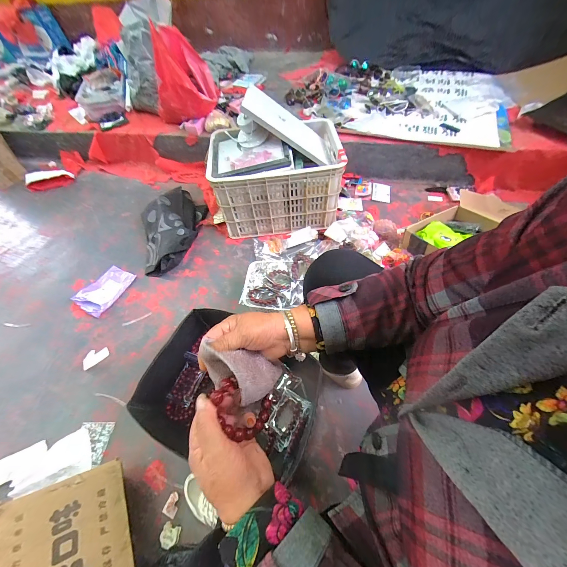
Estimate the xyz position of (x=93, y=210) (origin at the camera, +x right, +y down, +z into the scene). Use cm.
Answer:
(-103.9, -39.8, 135.7)

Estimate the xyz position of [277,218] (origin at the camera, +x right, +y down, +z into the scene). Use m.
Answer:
(-0.028, -0.278, 1.061)

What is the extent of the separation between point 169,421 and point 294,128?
1.114 m

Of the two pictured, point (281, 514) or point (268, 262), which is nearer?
point (281, 514)

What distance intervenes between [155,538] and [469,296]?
33.34 inches

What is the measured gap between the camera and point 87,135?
1.459 m

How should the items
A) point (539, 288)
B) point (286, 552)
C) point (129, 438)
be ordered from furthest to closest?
point (129, 438)
point (286, 552)
point (539, 288)

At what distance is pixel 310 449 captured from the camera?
2.193ft

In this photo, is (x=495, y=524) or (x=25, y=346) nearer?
(x=495, y=524)

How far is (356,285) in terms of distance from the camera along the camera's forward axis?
1.115 ft

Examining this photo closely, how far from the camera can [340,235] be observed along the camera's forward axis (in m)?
1.020

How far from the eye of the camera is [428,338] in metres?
0.270

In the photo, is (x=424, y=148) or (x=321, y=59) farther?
(x=321, y=59)

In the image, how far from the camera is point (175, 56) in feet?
4.036

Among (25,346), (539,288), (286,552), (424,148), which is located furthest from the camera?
(424,148)

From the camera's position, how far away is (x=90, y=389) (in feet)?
2.631

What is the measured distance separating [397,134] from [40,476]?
177.4 centimetres

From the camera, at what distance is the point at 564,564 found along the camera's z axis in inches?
4.39

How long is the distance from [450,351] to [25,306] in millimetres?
1428

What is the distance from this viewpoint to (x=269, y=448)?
0.640m

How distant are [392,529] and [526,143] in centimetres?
151.0

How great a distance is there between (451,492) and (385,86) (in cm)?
178.5

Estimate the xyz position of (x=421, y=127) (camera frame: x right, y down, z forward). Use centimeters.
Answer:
(65.7, -74.1, 117.9)
